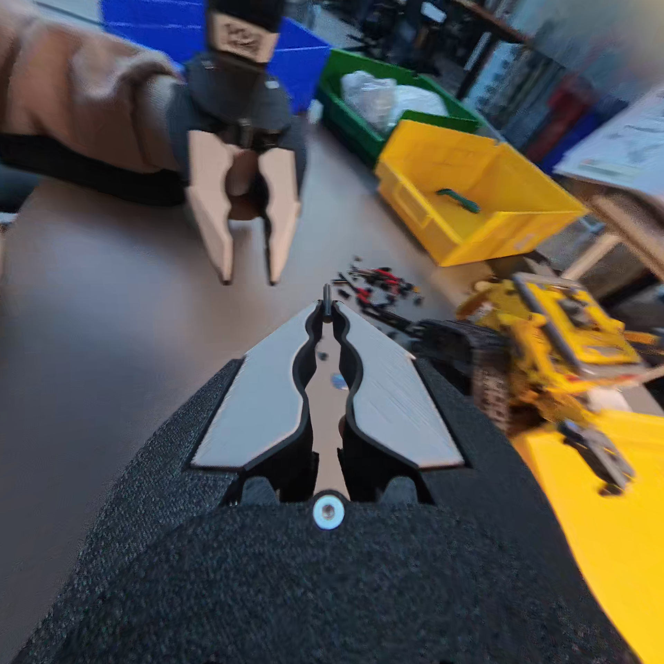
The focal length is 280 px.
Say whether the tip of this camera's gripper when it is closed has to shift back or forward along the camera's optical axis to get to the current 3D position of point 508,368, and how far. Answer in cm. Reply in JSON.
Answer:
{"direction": "forward", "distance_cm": 7.7}

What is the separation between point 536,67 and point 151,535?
6.029 m

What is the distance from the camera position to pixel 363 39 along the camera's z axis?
4.233 metres

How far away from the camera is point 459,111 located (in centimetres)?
61.3

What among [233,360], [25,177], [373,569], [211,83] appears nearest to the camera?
[373,569]

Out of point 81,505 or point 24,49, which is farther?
point 24,49

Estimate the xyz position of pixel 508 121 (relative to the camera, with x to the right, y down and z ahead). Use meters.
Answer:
(2.687, -3.202, 4.232)

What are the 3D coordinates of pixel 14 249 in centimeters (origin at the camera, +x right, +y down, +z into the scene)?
(-25.0, -6.5, 22.0)

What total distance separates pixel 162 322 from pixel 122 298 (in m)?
0.038

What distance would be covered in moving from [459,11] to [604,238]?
12.449ft

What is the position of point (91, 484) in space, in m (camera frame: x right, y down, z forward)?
(-0.139, 0.088, 0.161)

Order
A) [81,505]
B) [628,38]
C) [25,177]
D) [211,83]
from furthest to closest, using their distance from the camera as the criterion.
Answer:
[628,38], [25,177], [211,83], [81,505]

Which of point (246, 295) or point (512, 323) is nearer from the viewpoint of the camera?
point (512, 323)

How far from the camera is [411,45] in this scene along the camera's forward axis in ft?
8.557

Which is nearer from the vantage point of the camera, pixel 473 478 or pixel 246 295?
pixel 473 478

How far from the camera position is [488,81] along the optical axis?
170.96 inches

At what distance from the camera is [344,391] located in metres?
0.248

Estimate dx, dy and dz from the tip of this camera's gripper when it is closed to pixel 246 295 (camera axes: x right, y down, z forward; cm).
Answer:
(-8.3, -2.1, 11.7)

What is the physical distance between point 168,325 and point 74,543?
0.142 metres

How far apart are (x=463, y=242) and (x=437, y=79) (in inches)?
197.90

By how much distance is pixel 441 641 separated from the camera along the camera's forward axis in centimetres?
3.8

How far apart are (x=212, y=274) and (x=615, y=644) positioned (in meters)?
0.296

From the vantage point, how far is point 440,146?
469 millimetres

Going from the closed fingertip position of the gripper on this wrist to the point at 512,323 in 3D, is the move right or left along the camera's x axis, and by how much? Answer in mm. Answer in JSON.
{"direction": "right", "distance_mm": 135}

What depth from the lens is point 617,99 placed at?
3.148 metres

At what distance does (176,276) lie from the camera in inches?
10.06

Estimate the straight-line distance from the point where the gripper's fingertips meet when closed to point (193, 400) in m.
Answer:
0.090
